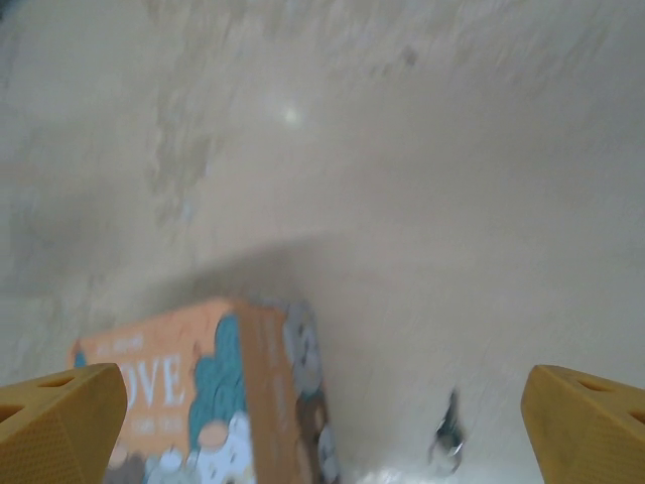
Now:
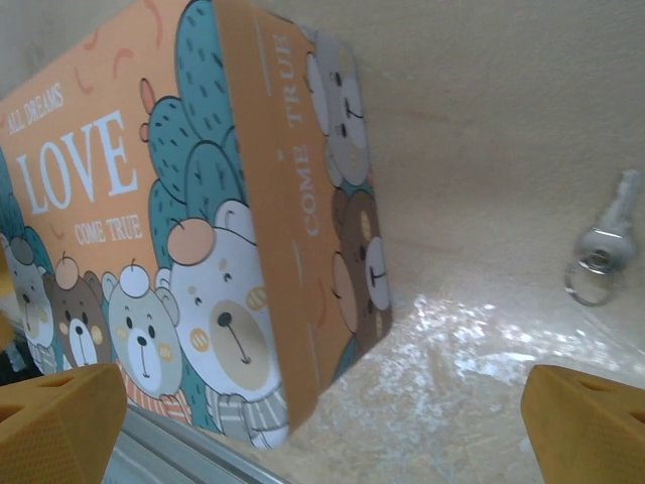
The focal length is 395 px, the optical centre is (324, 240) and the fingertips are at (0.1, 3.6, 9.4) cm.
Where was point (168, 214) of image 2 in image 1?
[201, 419]
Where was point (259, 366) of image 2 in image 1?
out of view
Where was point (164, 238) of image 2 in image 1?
[196, 433]
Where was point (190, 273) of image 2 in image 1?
[211, 456]
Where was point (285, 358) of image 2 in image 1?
out of view
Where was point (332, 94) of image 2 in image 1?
[296, 341]
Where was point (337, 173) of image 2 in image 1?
[298, 389]
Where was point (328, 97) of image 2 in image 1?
[294, 343]
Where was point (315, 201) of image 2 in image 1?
[285, 408]
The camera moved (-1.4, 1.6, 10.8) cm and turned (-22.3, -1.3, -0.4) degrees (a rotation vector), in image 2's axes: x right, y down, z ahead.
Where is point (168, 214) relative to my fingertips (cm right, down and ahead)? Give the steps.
Match in image 1: (201, 419)
Lens distortion: small
Corrected for the turn = (201, 419) rotated by (22.3, 1.3, 0.4) degrees = (221, 253)
Parallax in x = 221 - 168 = 53 px
Pixels from centre = 221 - 324 = -103 px
Depth = (focal length * move right - pixels from centre * move ahead) / parallax = (395 * (-1.4) - (-103) * 10.8) / 53 = (-553 - (-1112.4)) / 53 = 559.4 / 53 = 10.6 cm
Right of the camera = (x - centre x) * depth / focal length = (168 - 324) * 10.6 / 395 = -4.2 cm
Down from the camera = (y - centre y) * depth / focal length = (214 - 240) * 10.6 / 395 = -0.7 cm
Offset = (right, down, depth) - fingertips = (-4.2, -0.7, 10.6) - (0.1, 3.6, 9.4) = (-4.3, -4.3, 1.2) cm
If I closed now, would that point be between the fingertips? no
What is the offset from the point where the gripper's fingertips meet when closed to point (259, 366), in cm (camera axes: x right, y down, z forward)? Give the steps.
Match in image 1: out of view, so can't triangulate
Depth ~ 10.6 cm
Right of the camera = (x - centre x) * depth / focal length = (259 - 324) * 10.6 / 395 = -1.7 cm
Down from the camera = (y - centre y) * depth / focal length = (366 - 240) * 10.6 / 395 = 3.4 cm
Offset = (right, down, depth) - fingertips = (-1.7, 3.4, 10.6) - (0.1, 3.6, 9.4) = (-1.8, -0.2, 1.2) cm
If I closed now, would that point be between the fingertips? maybe
